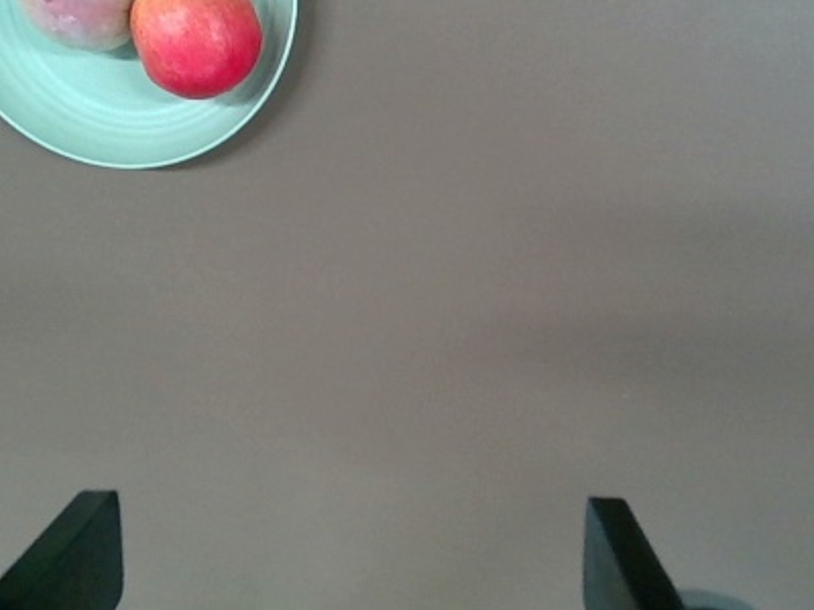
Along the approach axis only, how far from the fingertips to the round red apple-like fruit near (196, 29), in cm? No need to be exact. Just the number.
31
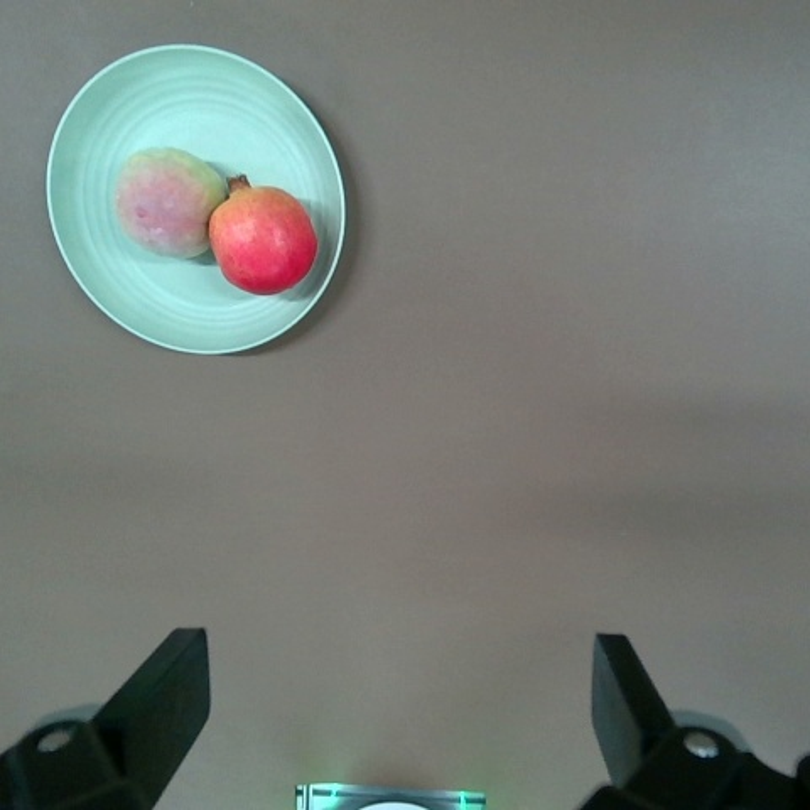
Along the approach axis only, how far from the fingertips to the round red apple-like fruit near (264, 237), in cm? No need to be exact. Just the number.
31
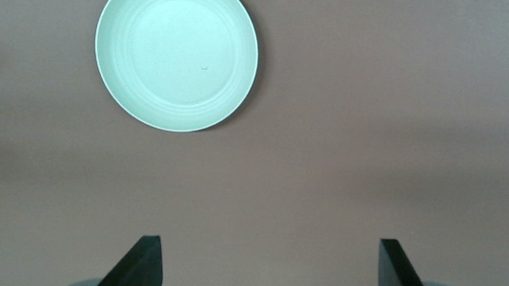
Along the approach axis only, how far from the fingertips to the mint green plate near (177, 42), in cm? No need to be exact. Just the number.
38
